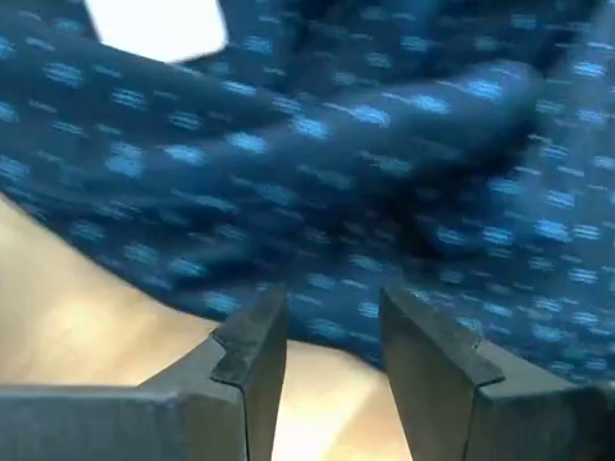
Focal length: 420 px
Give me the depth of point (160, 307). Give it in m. That's 0.136 m.
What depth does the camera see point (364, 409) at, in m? Roughly 0.158 m from the viewpoint.
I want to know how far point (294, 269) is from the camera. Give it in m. Looks like 0.148 m.
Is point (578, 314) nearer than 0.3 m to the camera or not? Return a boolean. True
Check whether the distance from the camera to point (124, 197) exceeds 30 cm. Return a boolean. False
